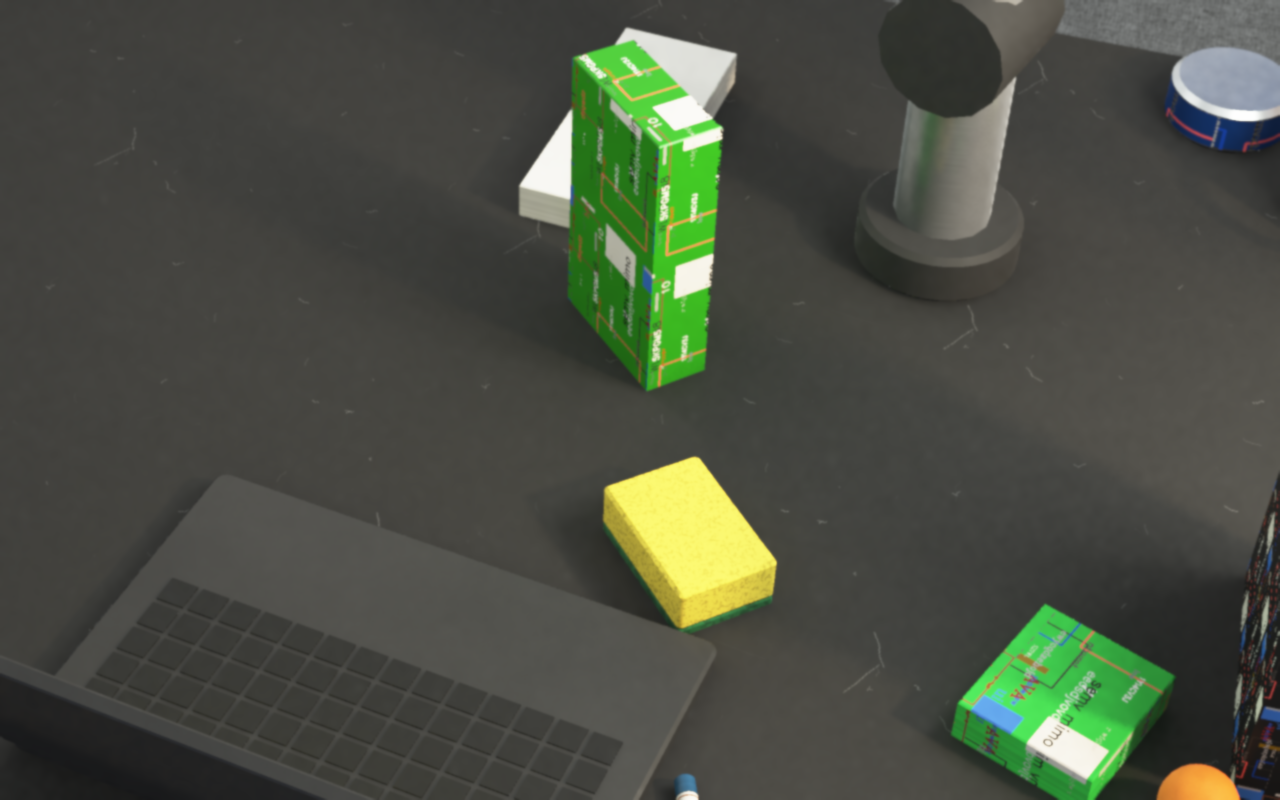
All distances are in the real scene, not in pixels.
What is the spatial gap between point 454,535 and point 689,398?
0.581 ft

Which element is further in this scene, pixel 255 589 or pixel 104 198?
pixel 104 198

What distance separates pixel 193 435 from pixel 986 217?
1.659 ft

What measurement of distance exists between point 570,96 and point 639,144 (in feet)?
1.09

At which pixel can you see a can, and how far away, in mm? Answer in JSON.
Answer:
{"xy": [1226, 100], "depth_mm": 1515}

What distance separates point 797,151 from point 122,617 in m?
0.58

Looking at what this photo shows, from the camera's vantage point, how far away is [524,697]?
114.3 centimetres

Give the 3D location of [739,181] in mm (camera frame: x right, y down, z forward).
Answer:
(66, -146, 1487)

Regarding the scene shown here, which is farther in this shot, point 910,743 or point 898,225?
point 898,225

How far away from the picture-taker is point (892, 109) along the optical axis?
1554 millimetres

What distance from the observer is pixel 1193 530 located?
1264 millimetres

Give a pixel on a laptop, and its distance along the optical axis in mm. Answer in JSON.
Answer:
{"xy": [352, 672], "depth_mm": 1151}

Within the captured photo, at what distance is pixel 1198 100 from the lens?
1516mm

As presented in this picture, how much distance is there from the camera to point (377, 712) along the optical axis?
1131 millimetres

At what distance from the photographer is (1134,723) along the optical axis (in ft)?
3.69

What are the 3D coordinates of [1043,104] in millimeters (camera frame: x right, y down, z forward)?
(283, -207, 1565)

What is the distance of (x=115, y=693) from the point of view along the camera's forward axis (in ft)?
3.72

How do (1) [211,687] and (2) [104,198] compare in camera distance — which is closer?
(1) [211,687]

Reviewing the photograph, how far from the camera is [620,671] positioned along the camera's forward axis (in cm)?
115.8
